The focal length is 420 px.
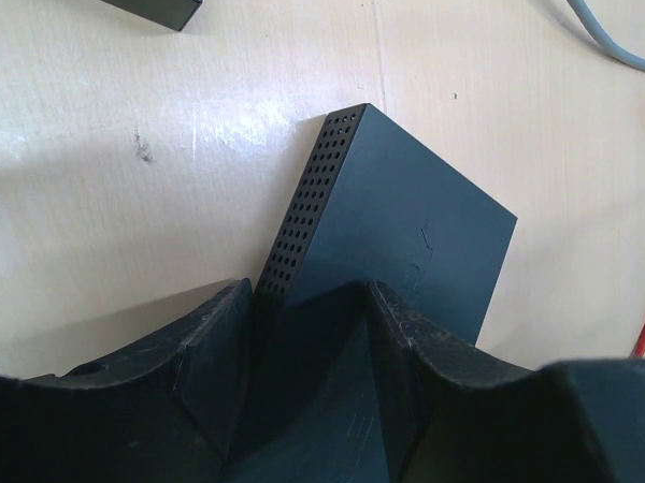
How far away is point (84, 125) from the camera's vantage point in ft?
0.390

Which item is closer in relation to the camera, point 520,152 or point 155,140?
point 155,140

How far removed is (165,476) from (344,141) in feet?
0.359

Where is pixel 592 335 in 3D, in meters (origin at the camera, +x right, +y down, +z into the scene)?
(0.188, 0.065, 0.289)

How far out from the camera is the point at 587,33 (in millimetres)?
248

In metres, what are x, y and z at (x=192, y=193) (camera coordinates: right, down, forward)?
(-0.042, -0.016, 0.137)

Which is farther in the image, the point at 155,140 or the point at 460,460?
the point at 155,140

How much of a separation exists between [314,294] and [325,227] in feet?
0.073

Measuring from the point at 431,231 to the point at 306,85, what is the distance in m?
0.072

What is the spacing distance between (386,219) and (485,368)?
0.083 m

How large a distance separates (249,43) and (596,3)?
0.230 metres

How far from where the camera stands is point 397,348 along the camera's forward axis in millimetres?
87

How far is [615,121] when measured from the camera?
0.905 feet

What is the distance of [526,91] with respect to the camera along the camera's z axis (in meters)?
0.223

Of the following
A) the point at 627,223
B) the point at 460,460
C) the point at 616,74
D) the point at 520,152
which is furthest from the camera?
the point at 627,223

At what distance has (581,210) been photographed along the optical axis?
264 mm

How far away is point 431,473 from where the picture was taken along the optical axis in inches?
2.75

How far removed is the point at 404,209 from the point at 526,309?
137 mm

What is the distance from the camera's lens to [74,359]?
0.404 feet

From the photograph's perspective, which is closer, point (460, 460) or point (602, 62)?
point (460, 460)

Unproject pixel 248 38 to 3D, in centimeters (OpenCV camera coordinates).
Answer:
(-2.5, -6.9, 14.1)

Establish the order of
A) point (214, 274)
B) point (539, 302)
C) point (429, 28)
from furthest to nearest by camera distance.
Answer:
point (539, 302)
point (429, 28)
point (214, 274)

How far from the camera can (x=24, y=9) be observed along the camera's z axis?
109 mm
